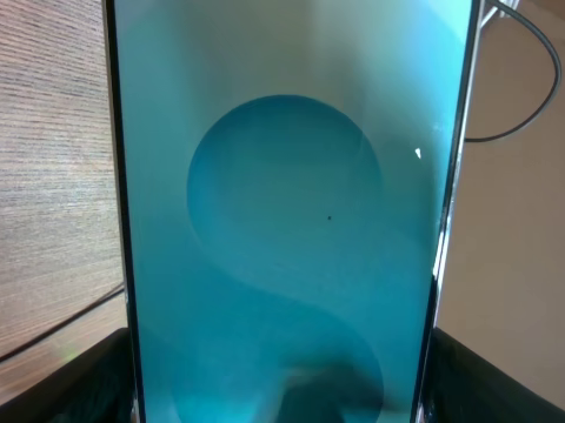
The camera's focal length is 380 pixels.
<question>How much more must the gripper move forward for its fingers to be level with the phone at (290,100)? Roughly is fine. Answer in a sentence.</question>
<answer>The forward offset of the phone at (290,100) from the gripper's fingertips along the gripper's axis is 7 mm.</answer>
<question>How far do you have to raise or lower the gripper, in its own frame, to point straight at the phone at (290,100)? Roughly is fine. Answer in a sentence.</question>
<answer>Relative to where the jaws point in the wrist view, the phone at (290,100) is 59 mm up.</answer>
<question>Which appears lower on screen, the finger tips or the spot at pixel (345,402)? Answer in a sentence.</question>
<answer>In the photo, the spot at pixel (345,402) appears lower than the finger tips.</answer>
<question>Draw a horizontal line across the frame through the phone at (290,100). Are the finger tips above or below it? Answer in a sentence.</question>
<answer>In the frame, the finger tips are below the phone at (290,100).</answer>
